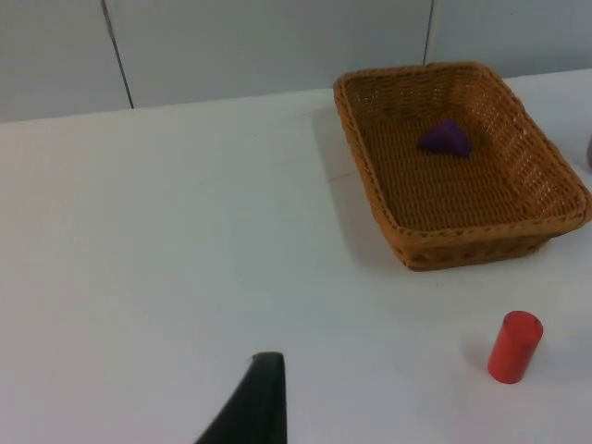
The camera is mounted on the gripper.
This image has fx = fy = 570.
[INFO] d(the surface at 252,94, the surface at 333,176) (centimeters): 23.1
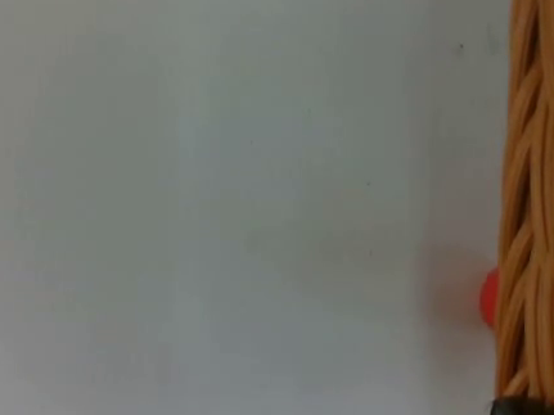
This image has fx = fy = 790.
[INFO] d(the surface at 106,141, the surface at 408,170) (centimeters): 11.2
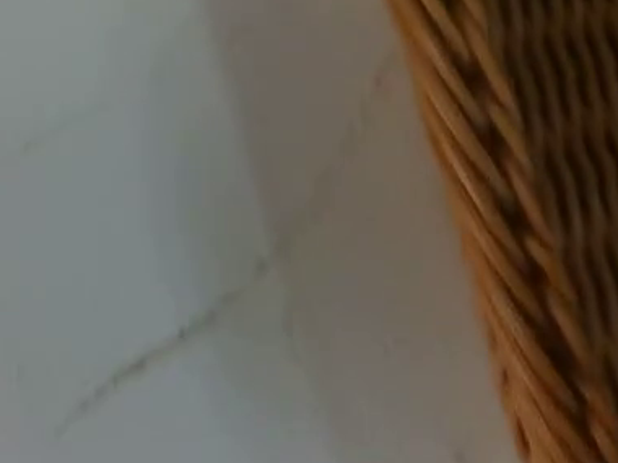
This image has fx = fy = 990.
[INFO] d(the surface at 407,220, the surface at 215,121) (centimeters): 5.1
